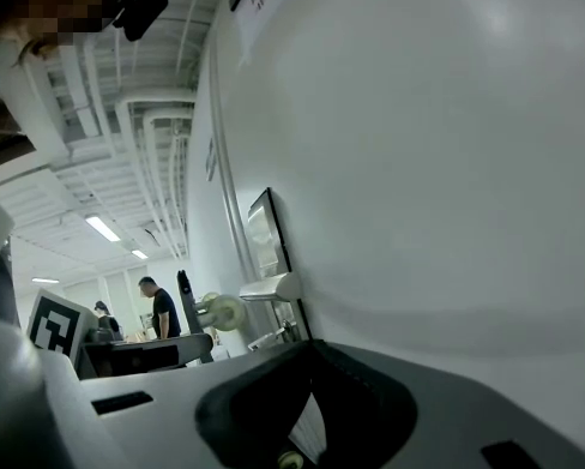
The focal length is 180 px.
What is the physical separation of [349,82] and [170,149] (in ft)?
5.42

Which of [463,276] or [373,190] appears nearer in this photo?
[463,276]

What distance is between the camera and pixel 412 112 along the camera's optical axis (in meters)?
0.09

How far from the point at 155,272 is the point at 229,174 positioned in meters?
5.12

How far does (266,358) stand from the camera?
0.09 meters

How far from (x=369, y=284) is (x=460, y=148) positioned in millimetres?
116

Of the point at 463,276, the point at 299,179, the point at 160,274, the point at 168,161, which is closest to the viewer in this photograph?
the point at 463,276

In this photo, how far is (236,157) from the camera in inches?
12.94

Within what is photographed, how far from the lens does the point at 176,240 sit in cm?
341.4

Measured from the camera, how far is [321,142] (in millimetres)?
154

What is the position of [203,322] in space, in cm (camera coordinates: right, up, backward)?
(-27.1, -25.5, -48.3)

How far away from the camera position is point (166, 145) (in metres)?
1.36

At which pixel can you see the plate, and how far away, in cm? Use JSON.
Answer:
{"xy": [264, 233], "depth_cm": 25.6}

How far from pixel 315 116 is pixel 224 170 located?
330mm

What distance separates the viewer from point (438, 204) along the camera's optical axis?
8.6 cm

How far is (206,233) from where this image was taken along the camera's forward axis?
0.97m

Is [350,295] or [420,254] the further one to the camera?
[350,295]

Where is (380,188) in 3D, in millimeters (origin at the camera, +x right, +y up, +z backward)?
(61, 33, -117)
